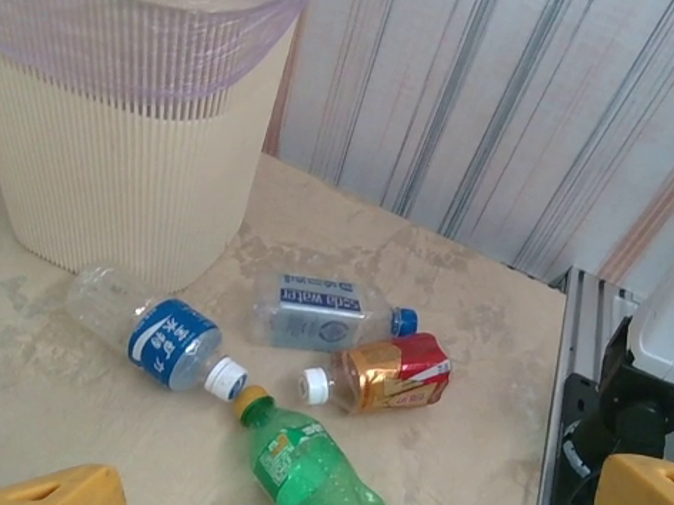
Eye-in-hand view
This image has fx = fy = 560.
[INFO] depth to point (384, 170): 0.806m
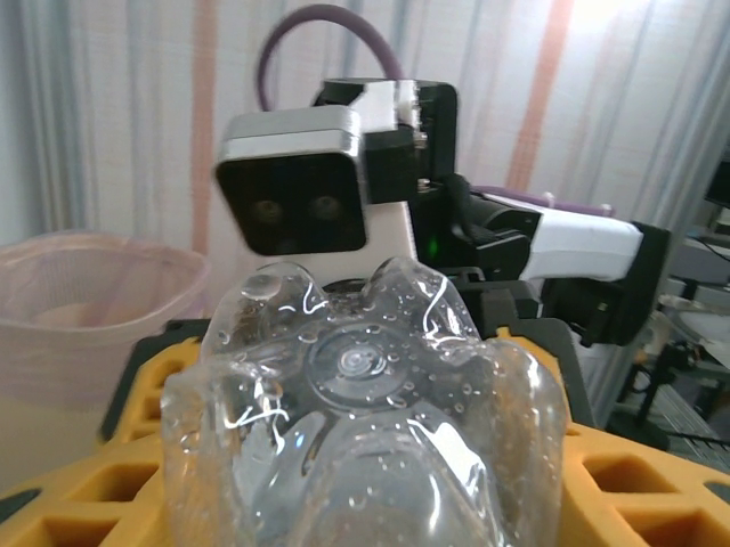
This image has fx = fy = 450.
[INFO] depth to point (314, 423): 0.064m
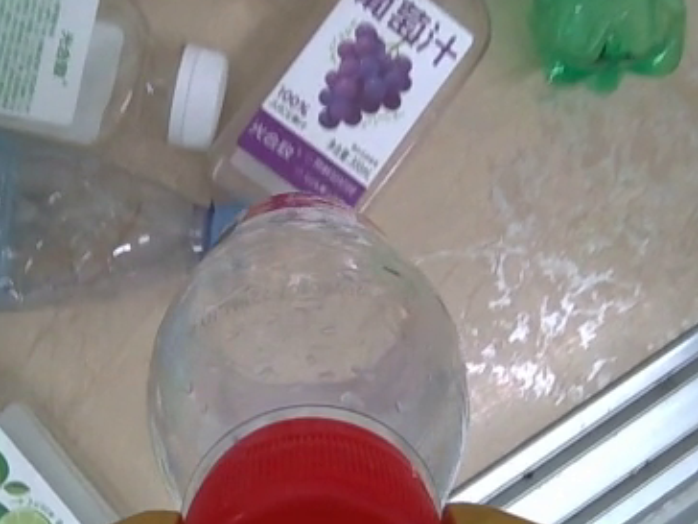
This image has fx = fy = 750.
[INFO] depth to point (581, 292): 0.357m
